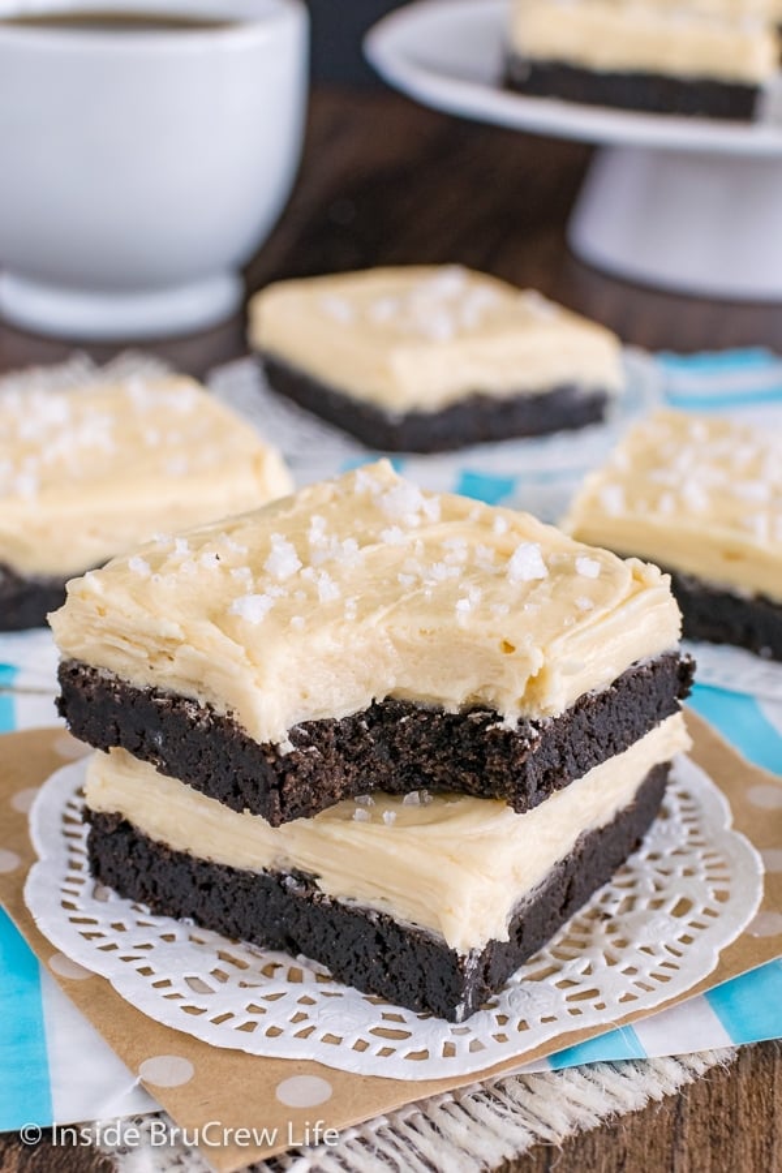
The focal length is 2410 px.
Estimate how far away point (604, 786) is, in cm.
34.3
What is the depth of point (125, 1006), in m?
0.319
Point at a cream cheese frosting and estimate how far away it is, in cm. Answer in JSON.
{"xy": [368, 608], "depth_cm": 32.9}
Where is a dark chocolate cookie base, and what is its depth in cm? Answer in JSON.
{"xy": [372, 740], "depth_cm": 33.1}
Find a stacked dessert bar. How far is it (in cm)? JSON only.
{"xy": [374, 727], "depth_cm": 33.1}
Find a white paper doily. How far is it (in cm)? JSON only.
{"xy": [379, 1035], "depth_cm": 31.8}
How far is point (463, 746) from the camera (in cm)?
32.9
